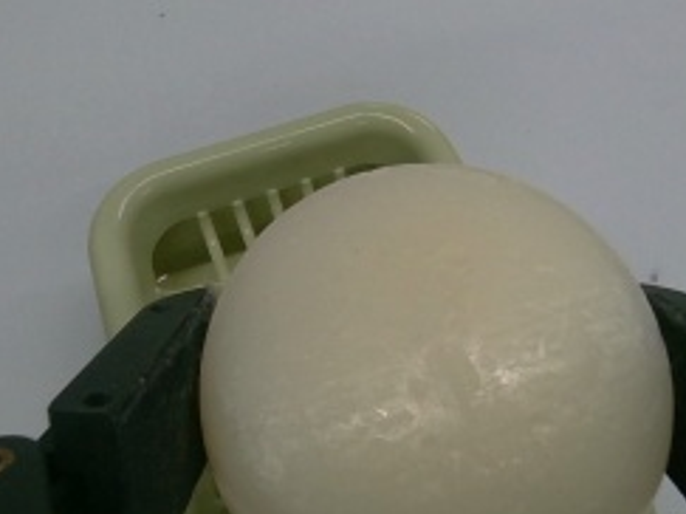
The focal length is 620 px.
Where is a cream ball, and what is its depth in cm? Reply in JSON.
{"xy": [438, 391], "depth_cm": 7.1}
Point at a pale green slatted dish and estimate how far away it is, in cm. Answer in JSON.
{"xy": [184, 213], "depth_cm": 14.5}
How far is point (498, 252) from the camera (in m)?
0.08
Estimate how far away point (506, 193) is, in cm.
8.6
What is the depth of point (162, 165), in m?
0.14
